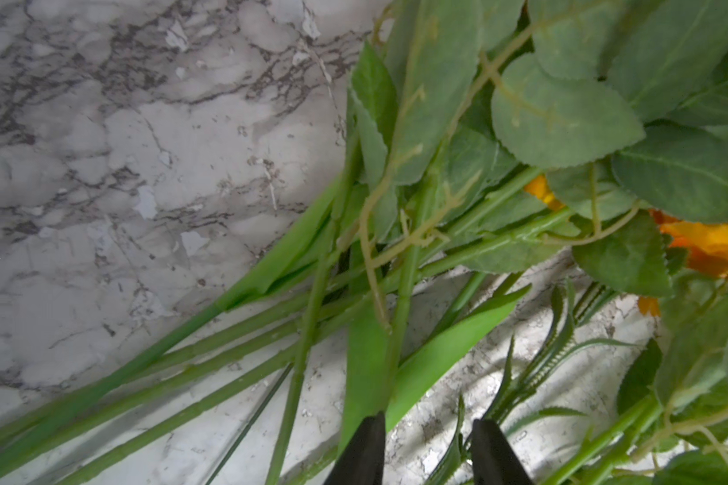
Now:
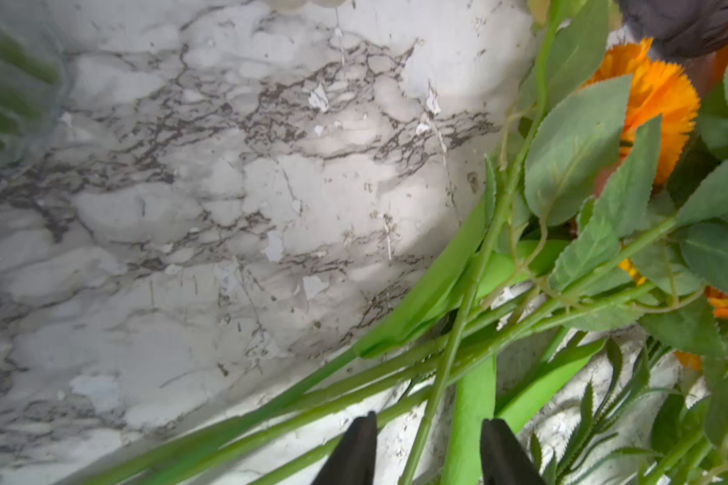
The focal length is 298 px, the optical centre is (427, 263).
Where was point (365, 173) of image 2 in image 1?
[238, 115]
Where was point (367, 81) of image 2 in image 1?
[229, 10]
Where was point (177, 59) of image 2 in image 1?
[22, 12]
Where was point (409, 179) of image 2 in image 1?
[289, 118]
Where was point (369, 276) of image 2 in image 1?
[253, 229]
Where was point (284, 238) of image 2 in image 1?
[156, 193]
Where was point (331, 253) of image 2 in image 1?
[208, 206]
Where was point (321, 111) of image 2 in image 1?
[181, 50]
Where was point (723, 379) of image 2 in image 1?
[689, 326]
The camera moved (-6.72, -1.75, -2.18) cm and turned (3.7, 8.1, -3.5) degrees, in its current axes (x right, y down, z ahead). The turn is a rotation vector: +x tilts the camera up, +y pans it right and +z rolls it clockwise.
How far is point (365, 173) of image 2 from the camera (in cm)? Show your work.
In image 1: (238, 115)
Lens distortion: small, but non-square pixels can throw off triangulation
Depth by eye ~ 14.3 cm
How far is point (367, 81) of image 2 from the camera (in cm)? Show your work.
In image 1: (229, 10)
Lens distortion: small, but non-square pixels can throw off triangulation
Depth by eye ~ 14.3 cm
